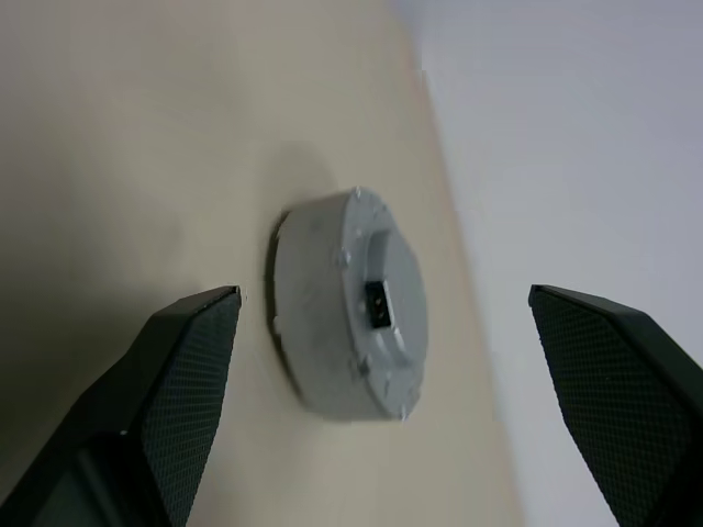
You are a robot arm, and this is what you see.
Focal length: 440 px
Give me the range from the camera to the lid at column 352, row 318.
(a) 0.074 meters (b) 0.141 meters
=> b
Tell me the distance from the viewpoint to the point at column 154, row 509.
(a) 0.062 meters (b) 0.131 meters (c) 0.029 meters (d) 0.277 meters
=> a
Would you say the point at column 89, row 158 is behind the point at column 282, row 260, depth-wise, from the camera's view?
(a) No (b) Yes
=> a
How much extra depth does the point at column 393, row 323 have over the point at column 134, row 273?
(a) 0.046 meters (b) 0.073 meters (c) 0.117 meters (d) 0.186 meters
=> a
